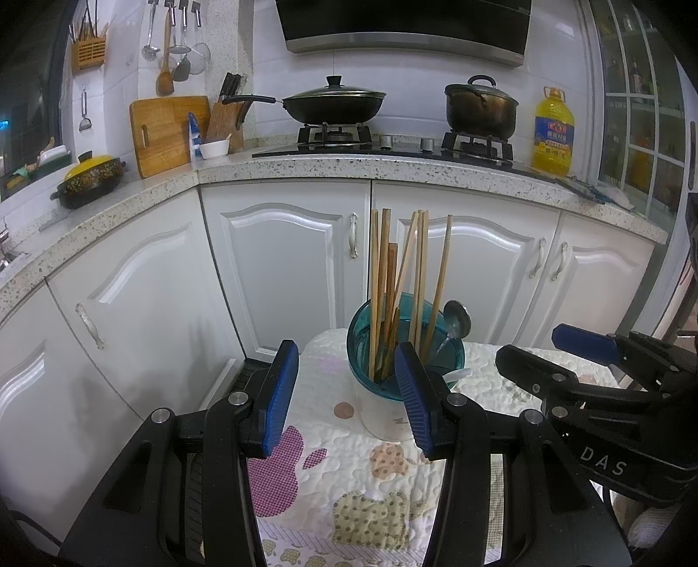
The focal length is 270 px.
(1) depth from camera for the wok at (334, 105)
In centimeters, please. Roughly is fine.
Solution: 63 centimeters
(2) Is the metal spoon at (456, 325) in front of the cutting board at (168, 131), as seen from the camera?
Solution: yes
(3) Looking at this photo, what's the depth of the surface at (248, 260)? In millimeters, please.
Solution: 708 millimeters
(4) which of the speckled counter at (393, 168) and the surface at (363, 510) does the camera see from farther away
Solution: the speckled counter at (393, 168)
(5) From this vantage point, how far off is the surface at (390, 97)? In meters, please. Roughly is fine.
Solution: 0.86 meters
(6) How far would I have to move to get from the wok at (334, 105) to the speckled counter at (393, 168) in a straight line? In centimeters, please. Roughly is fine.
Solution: 34 centimeters
